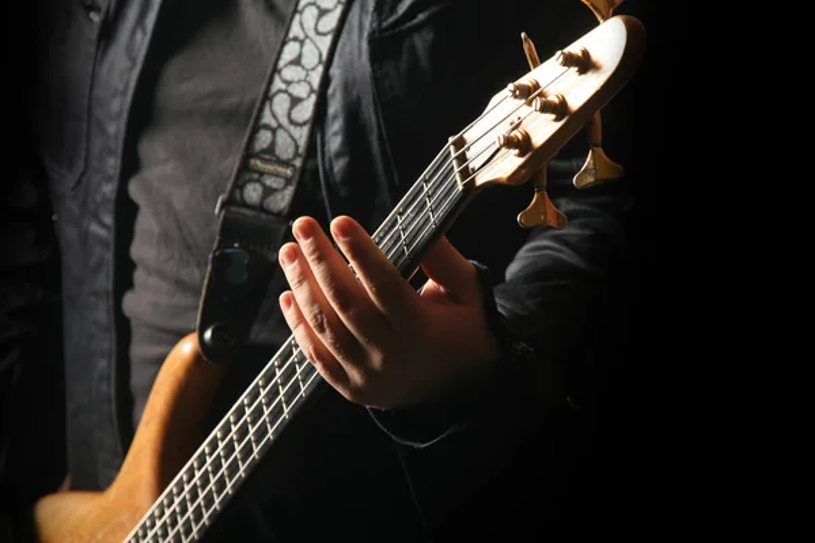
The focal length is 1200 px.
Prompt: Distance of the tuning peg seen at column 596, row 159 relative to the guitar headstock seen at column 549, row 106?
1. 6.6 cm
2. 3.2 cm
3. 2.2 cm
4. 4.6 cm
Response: 1

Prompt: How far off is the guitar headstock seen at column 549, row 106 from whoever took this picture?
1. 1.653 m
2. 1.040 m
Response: 2

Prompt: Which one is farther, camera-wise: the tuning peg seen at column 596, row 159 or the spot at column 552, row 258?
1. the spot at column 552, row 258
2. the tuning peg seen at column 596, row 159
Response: 1

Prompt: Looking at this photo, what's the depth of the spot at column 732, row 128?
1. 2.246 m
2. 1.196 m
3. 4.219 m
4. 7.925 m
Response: 2

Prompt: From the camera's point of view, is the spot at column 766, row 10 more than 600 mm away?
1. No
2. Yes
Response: 2

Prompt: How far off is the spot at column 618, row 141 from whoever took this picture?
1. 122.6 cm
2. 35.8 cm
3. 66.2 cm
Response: 1

